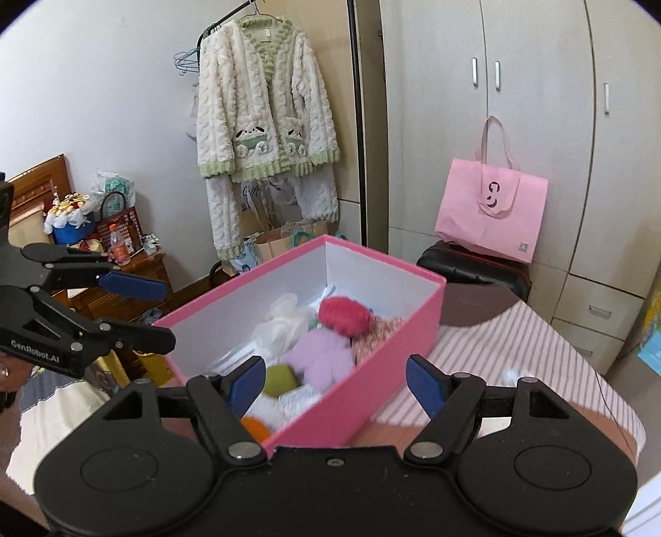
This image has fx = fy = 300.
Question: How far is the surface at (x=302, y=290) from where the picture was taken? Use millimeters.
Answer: roughly 464mm

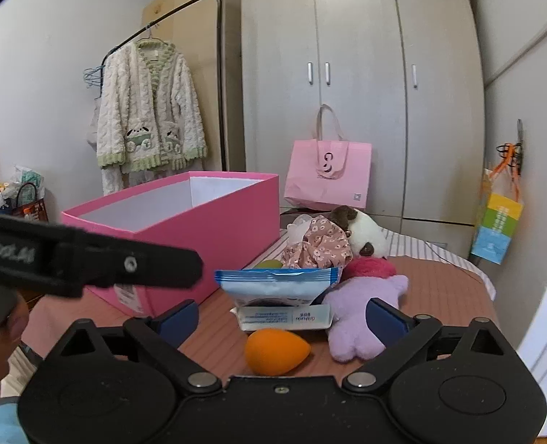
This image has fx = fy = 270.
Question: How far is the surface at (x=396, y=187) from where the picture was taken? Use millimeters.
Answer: roughly 1010mm

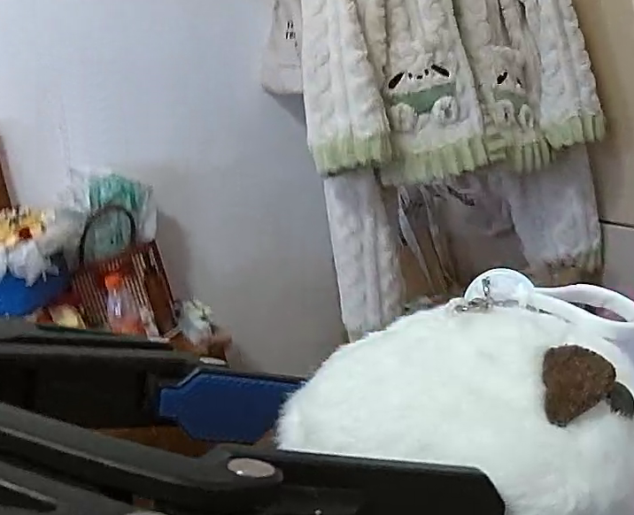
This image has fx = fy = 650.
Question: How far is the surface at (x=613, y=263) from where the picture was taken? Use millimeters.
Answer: roughly 1322mm

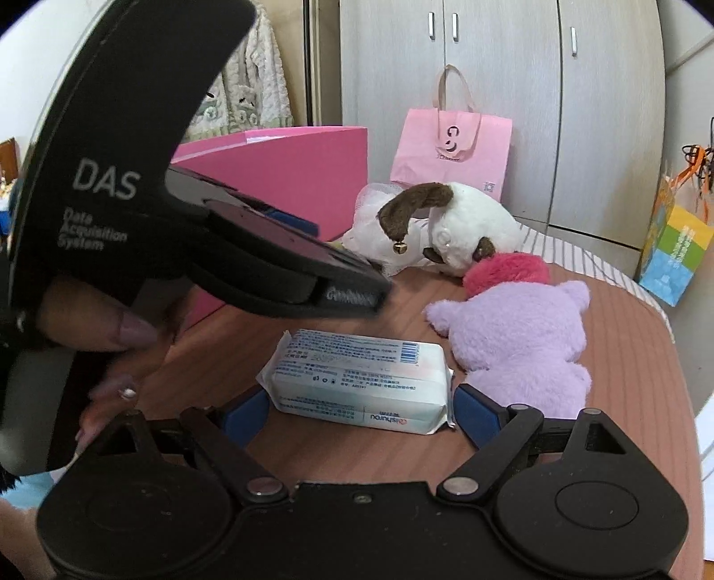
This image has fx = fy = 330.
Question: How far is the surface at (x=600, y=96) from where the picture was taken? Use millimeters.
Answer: roughly 590mm

